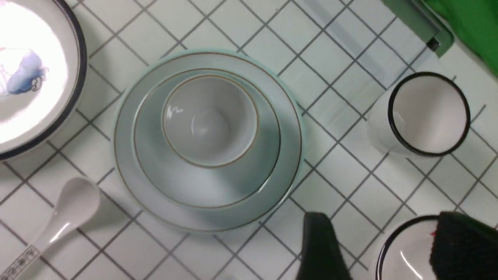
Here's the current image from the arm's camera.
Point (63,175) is 0 centimeters above the table.
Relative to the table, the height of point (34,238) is 0 centimeters.
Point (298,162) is 2 centimeters above the table.
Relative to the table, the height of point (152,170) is 4 centimeters.
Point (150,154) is 4 centimeters above the table.
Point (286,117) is 2 centimeters above the table.
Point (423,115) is 5 centimeters above the table.
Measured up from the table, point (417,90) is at 7 centimeters.
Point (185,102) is 8 centimeters above the table.
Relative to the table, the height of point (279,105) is 2 centimeters.
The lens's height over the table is 35 centimeters.
